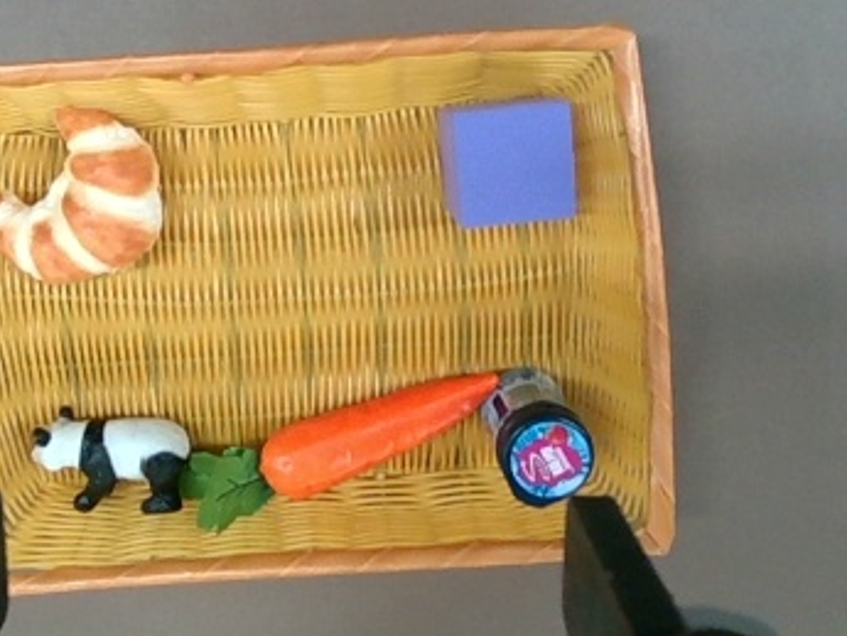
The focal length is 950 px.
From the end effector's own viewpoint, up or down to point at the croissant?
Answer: up
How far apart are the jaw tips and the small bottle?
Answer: 13.3 inches
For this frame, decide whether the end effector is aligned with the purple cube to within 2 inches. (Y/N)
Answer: N
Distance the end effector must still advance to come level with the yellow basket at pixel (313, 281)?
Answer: 15.3 inches
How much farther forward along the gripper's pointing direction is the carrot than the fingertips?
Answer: 14.2 inches
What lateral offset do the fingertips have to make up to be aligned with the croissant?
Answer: 4.8 inches to the left
